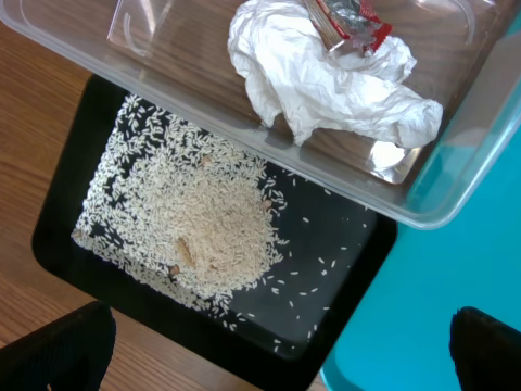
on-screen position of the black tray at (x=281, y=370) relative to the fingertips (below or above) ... Below.
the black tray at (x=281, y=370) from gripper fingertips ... 25.8 centimeters.
